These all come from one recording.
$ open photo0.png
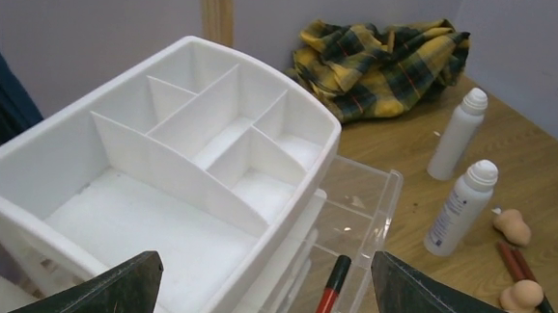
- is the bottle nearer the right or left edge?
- right
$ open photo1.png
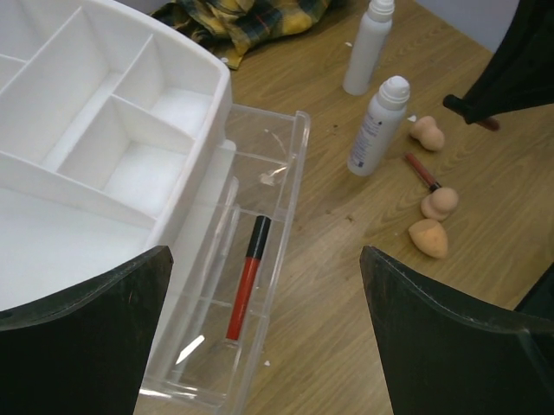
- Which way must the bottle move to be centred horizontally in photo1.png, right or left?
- left
